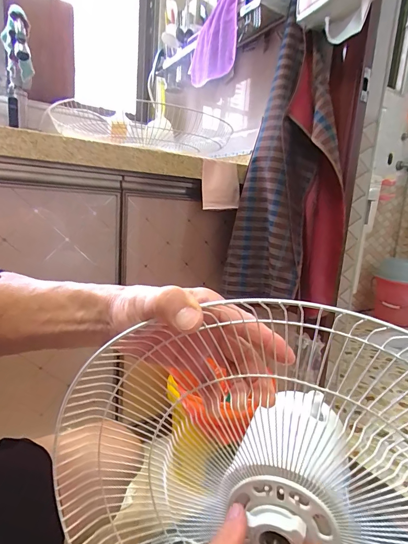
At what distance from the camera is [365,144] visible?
82.4 centimetres

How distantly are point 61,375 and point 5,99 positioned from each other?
2.858ft

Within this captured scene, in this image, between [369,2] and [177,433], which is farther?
[369,2]

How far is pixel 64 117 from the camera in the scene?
1188mm

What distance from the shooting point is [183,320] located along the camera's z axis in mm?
221

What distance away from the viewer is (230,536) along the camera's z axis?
0.265 meters

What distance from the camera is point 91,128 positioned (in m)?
1.178

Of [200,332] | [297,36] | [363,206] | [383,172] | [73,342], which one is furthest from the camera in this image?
[383,172]

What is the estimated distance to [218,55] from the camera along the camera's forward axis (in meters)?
0.975

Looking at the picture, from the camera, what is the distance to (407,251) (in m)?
2.303

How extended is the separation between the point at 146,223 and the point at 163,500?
23.44 inches

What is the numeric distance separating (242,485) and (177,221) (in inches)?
25.34

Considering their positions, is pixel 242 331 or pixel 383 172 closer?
pixel 242 331

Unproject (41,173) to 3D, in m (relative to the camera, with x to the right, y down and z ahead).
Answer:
(-0.319, -0.193, 0.664)

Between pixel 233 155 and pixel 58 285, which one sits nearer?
pixel 58 285

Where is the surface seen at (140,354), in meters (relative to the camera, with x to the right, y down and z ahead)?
(-0.057, 0.074, 0.303)

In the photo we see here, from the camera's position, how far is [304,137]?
752mm

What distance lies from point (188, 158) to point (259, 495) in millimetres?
694

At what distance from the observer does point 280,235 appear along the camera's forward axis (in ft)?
2.523

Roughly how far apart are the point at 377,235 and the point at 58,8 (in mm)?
2131

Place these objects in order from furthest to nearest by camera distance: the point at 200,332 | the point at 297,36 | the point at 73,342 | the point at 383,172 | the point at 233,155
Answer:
the point at 383,172, the point at 233,155, the point at 297,36, the point at 73,342, the point at 200,332

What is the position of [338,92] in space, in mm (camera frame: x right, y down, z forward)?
(282, -375, 707)

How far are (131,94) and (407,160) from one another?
5.786 ft
